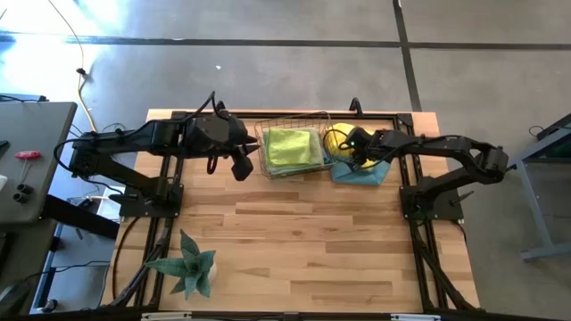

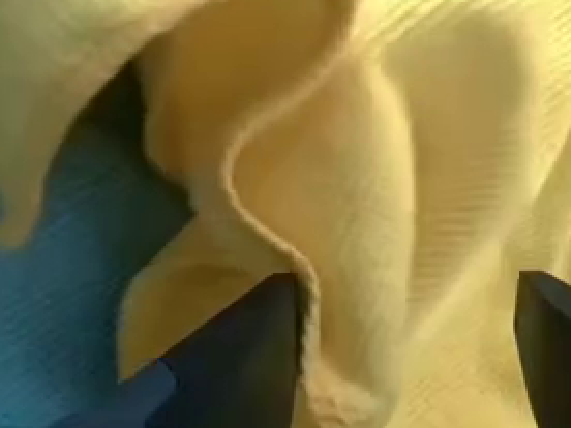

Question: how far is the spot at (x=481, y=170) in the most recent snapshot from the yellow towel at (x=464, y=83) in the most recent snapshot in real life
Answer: That's roughly 1.6 cm.

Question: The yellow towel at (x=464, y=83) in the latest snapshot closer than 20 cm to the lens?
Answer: Yes

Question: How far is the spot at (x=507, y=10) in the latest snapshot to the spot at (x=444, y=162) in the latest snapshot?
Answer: Around 2.9 cm, point to point.

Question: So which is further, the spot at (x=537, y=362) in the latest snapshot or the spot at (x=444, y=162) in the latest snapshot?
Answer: That would be the spot at (x=444, y=162) in the latest snapshot.

